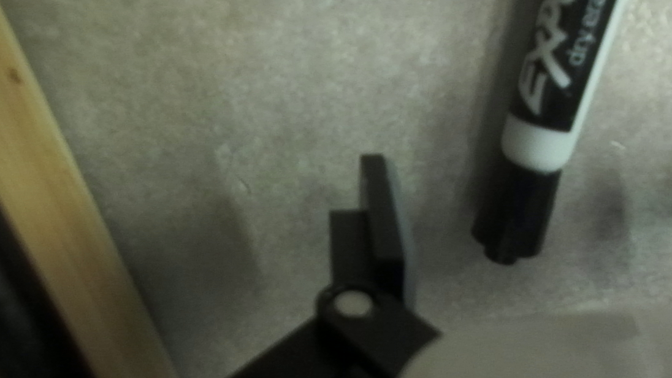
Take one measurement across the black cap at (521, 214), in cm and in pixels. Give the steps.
Real size ≈ 1.6 cm
Endpoints: (484, 204), (548, 222)
Size in pixels = √((548 − 484)² + (222 − 204)²) = 66 px
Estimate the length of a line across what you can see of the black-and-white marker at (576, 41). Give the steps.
Real size ≈ 1.6 cm
Endpoints: (535, 28), (608, 52)
Size in pixels = √((608 − 535)² + (52 − 28)²) = 77 px
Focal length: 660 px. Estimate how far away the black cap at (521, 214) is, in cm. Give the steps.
Distance = focal length × real size / size in pixels = 660 × 1.6 / 66 = 16.0 cm
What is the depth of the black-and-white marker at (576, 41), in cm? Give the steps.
Distance = focal length × real size / size in pixels = 660 × 1.6 / 77 = 13.7 cm
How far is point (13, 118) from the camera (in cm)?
15.2
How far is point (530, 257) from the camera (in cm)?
16.6
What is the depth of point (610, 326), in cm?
8.4
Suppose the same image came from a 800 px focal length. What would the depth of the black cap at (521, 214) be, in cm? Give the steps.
Distance = focal length × real size / size in pixels = 800 × 1.6 / 66 = 19.4 cm
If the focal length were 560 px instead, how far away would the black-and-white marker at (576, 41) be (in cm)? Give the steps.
Distance = focal length × real size / size in pixels = 560 × 1.6 / 77 = 11.6 cm
